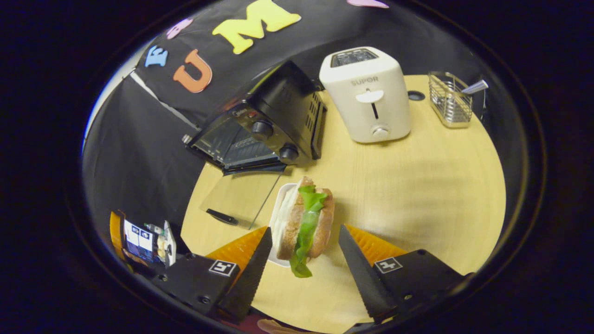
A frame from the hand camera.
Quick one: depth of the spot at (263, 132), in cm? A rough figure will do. Around 21 centimeters.
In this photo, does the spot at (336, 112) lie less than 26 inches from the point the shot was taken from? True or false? True.
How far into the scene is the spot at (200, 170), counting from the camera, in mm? Around 1065 millimeters.
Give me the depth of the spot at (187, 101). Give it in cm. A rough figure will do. Around 61 centimeters.
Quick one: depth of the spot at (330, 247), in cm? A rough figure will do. Around 19 centimeters.
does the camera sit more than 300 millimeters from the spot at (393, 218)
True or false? False.
